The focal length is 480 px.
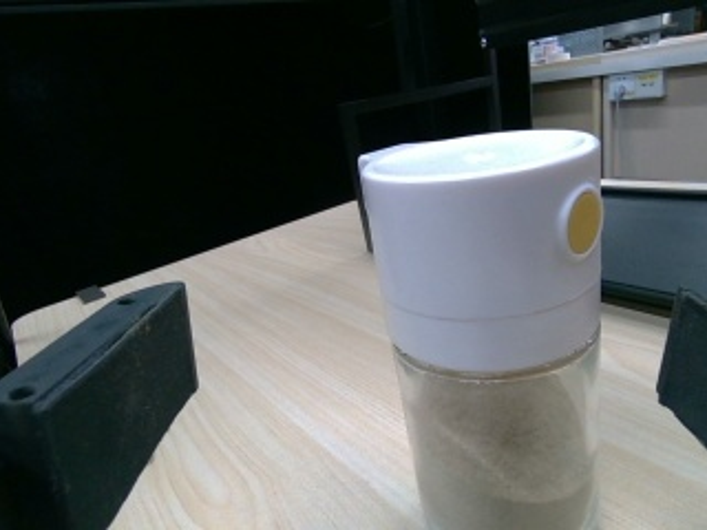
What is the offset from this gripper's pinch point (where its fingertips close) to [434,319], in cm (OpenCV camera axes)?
(0.5, 0.6, 0.3)

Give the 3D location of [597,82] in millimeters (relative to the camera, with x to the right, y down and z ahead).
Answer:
(847, -633, 1614)

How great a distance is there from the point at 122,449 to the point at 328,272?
364 millimetres

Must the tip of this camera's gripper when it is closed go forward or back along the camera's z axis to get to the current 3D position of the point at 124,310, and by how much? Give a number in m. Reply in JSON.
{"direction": "back", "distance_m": 0.028}

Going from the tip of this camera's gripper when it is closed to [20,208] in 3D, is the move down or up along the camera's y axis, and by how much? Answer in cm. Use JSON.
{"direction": "up", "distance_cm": 13.9}

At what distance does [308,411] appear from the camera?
0.254 metres

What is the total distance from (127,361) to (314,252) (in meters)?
0.424

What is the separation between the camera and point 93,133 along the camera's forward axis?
122.1cm

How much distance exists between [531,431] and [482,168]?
70mm

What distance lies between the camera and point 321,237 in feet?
1.787

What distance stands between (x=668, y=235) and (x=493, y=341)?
0.343 metres

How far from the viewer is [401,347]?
0.130 m

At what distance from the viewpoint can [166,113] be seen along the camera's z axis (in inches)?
51.73

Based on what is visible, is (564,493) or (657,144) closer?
(564,493)

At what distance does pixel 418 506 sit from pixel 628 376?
123 mm

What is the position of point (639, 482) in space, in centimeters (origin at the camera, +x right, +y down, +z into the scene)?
(10.6, 8.1, 17.1)

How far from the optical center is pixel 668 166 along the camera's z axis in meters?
1.522

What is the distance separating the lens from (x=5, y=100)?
1.108 meters

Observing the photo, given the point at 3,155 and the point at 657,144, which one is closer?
the point at 3,155

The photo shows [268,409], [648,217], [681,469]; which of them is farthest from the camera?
[648,217]

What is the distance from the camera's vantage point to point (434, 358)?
0.120m

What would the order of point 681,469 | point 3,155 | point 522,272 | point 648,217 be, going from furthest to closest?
1. point 3,155
2. point 648,217
3. point 681,469
4. point 522,272

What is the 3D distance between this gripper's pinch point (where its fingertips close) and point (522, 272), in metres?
0.024

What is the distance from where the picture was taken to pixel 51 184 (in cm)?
118.7

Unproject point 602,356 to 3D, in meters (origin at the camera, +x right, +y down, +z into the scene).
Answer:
(0.131, 0.048, 0.246)

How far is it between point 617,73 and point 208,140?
133.1cm

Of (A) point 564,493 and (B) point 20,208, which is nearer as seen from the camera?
(A) point 564,493
